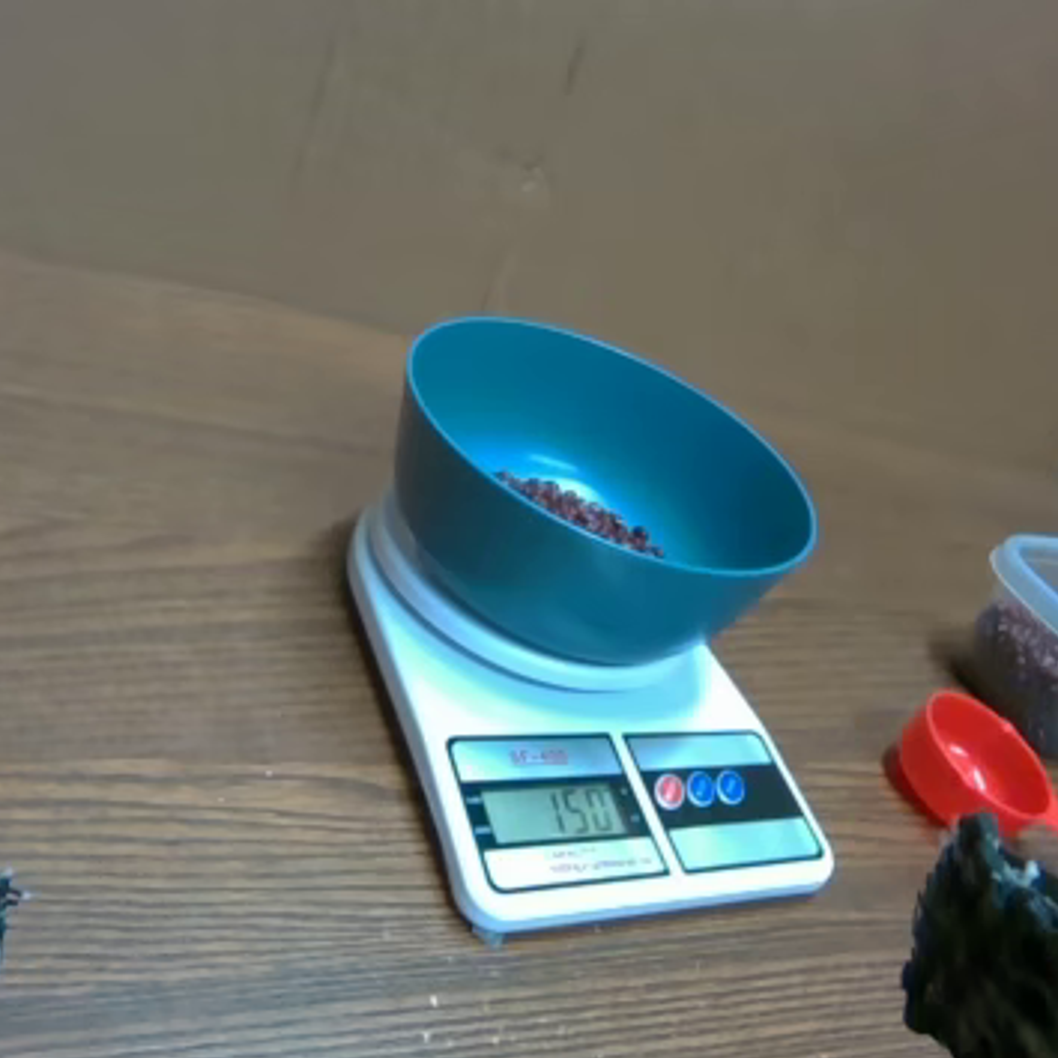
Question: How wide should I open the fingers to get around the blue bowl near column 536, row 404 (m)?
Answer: about 0.136 m

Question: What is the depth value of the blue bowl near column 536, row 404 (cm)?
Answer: about 44.1 cm

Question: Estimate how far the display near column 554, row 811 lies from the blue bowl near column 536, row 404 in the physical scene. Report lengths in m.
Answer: about 0.193 m

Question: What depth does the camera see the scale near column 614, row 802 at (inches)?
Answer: about 13.1 in

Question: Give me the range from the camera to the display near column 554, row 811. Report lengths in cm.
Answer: about 32.0 cm

